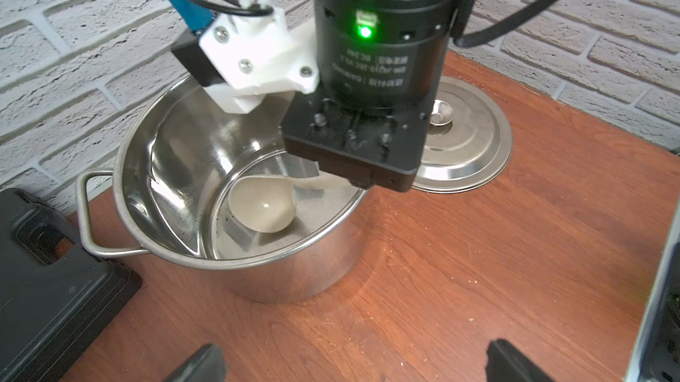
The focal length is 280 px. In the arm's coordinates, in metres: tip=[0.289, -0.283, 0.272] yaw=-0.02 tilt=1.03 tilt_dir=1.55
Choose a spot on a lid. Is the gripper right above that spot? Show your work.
Lid: at (473, 144)
Spot straight below the gripper: (358, 369)
Offset right in the picture ~ 0.190 m
Offset up in the picture ~ 0.297 m
Picture right, in the arm's axes = (cos(yaw), sin(yaw)) = (cos(-0.02), sin(-0.02)) = (1.000, -0.020)
Picture up, in the arm's axes = (-sin(yaw), cos(yaw)) = (0.020, 1.000)
Move = offset right * picture right + offset up * picture up = 0.190 * (1.000, -0.020) + 0.297 * (0.020, 1.000) = (0.196, 0.293) m
Goal = tip + move = (0.289, -0.283) + (0.196, 0.293) = (0.485, 0.010) m
Length of the move = sqrt(0.196**2 + 0.293**2) = 0.353 m
Lined up (within 0.02 m)? 0.353 >= 0.02, so no
